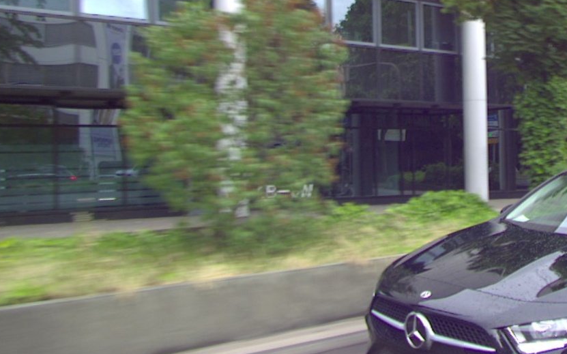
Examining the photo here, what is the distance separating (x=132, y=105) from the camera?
25.5 feet

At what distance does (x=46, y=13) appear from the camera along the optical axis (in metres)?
14.5

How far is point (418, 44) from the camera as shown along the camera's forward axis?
18752 millimetres

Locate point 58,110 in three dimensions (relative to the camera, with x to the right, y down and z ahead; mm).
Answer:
(-5046, -1491, 16901)

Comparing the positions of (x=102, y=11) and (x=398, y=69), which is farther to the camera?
(x=398, y=69)

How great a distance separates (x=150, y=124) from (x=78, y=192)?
10460 mm

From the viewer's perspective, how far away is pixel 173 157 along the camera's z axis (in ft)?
23.0

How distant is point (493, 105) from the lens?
22.0 meters

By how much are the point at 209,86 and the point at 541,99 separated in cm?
714

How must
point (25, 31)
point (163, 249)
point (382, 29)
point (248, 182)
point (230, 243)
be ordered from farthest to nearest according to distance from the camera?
point (382, 29)
point (25, 31)
point (163, 249)
point (230, 243)
point (248, 182)

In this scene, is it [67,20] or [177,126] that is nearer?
[177,126]

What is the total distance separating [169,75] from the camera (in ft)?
25.9

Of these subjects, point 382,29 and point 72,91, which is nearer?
point 72,91

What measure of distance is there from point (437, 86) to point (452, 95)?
0.66 metres

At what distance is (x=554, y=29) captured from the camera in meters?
10.7

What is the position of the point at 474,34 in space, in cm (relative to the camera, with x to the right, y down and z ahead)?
(543, -392, 1863)

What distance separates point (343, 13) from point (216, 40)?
13.3 meters

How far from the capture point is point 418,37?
1872 cm

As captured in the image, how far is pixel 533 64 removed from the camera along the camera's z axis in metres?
11.8

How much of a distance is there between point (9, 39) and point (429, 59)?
1049cm

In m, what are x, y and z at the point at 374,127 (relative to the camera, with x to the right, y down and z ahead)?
(2.84, -1.45, 20.88)

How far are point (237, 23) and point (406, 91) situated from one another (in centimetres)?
1170

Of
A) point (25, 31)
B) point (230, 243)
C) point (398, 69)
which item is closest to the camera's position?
point (230, 243)
